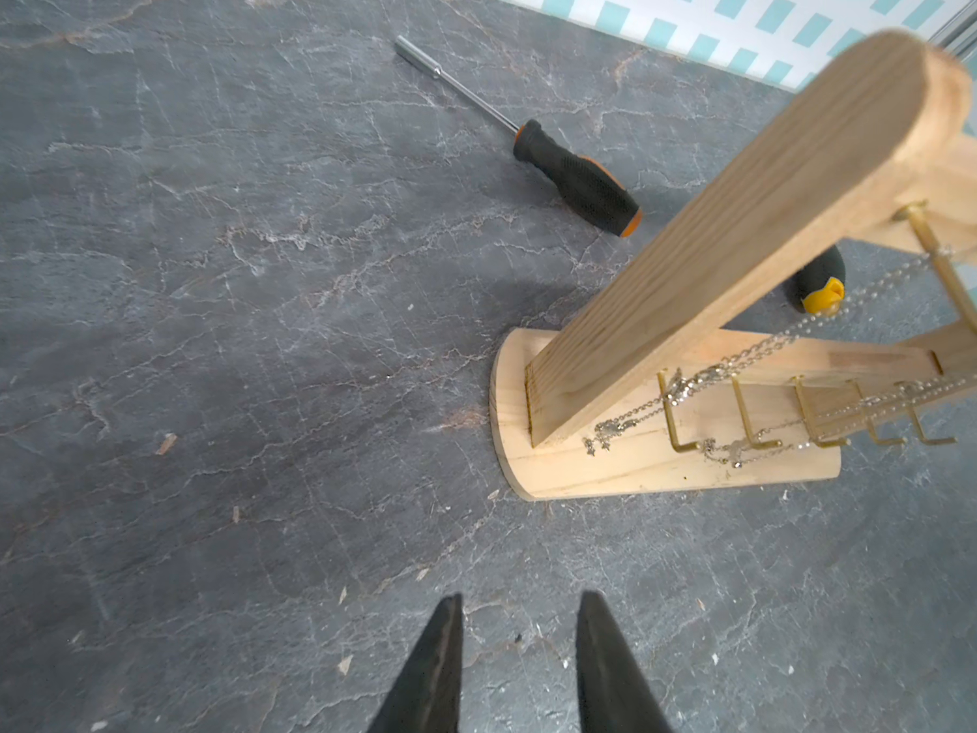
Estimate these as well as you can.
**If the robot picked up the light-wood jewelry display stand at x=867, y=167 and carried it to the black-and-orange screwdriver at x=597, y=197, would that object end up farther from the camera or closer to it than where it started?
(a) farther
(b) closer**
(a)

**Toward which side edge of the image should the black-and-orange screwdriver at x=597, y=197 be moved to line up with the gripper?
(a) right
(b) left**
(b)

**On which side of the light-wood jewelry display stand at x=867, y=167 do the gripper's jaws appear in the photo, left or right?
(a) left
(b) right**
(a)

